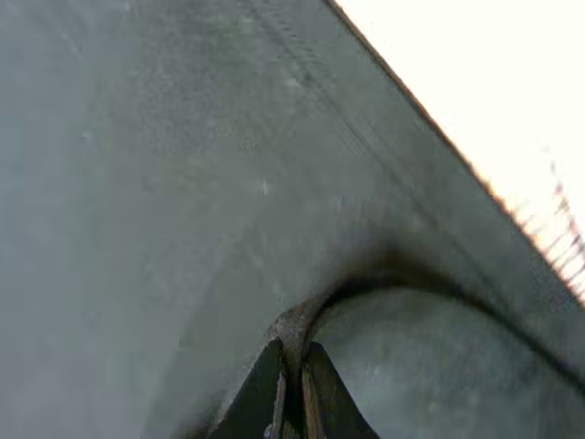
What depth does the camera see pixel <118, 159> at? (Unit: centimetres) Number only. 18.0
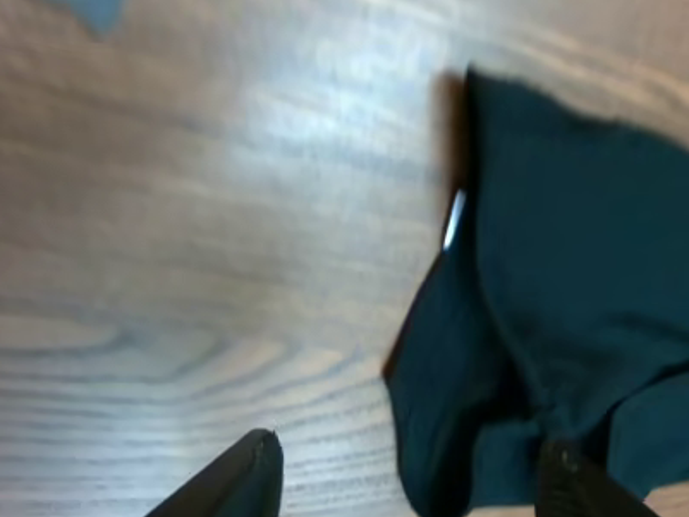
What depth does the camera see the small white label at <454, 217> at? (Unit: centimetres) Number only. 25.9
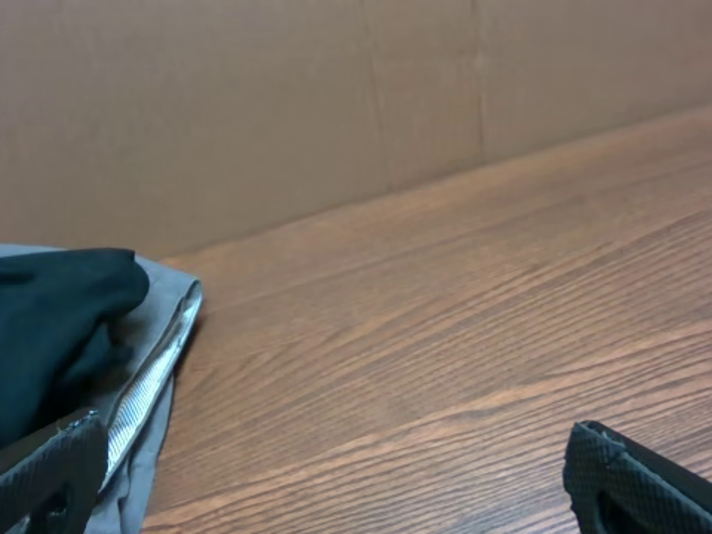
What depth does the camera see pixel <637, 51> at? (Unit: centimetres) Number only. 68.5
